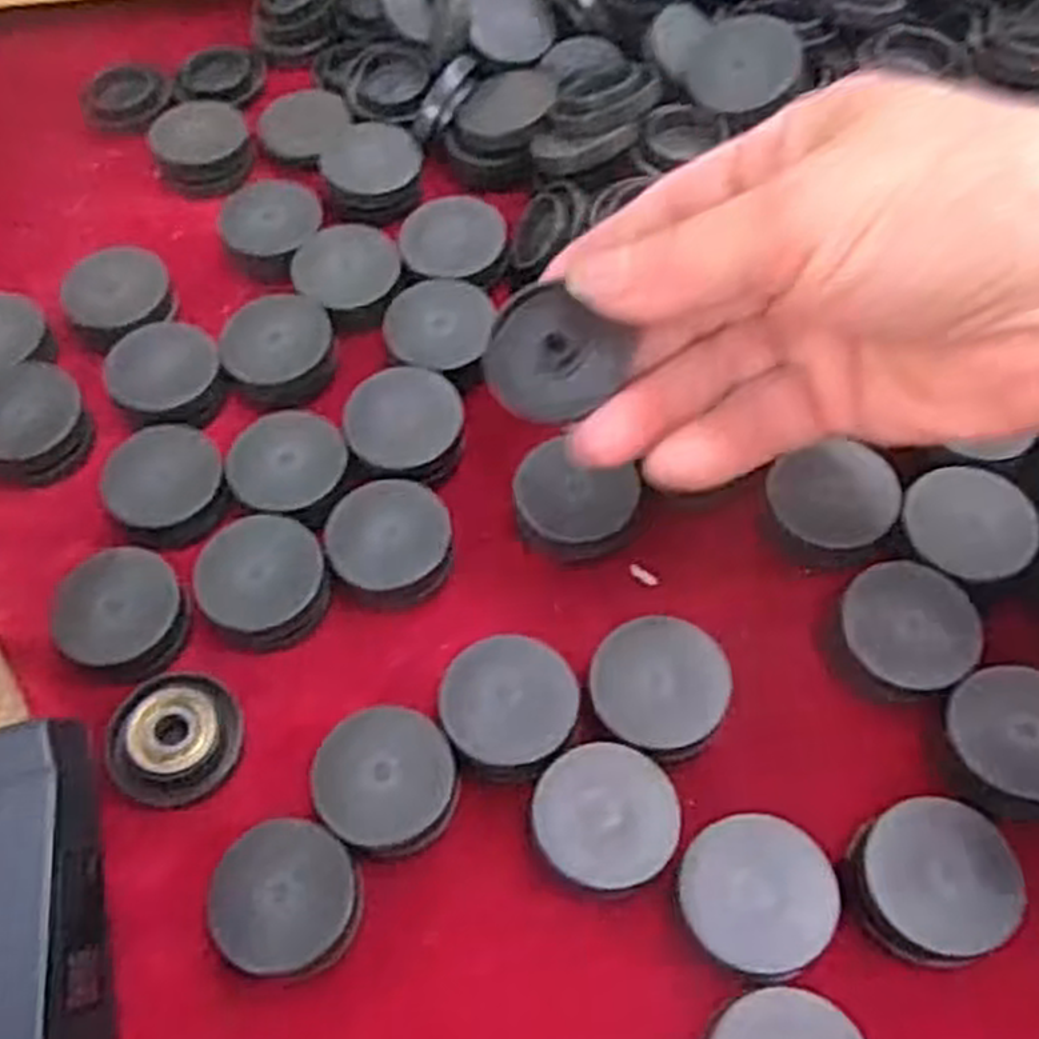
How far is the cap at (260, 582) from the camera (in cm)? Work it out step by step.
Opposite edges: (191, 582), (329, 582)
Real size ~ 3.6 cm
Size in the image = 329 - 191 = 138 px
Focal length ~ 1050 px
Depth = focal length * real size / size in the image = 1050 * 3.6 / 138 = 27.4 cm
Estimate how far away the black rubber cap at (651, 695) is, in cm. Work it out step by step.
Opposite edges: (586, 686), (733, 686)
Real size ~ 3.5 cm
Size in the image = 733 - 586 = 147 px
Depth = focal length * real size / size in the image = 1050 * 3.5 / 147 = 25.0 cm
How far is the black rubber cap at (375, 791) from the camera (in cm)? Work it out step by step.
Opposite edges: (383, 706), (383, 858)
Real size ~ 3.6 cm
Size in the image = 858 - 706 = 152 px
Depth = focal length * real size / size in the image = 1050 * 3.6 / 152 = 24.9 cm
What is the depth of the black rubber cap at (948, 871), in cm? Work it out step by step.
Opposite edges: (847, 881), (1024, 881)
Real size ~ 3.9 cm
Size in the image = 1024 - 847 = 177 px
Depth = focal length * real size / size in the image = 1050 * 3.9 / 177 = 23.1 cm
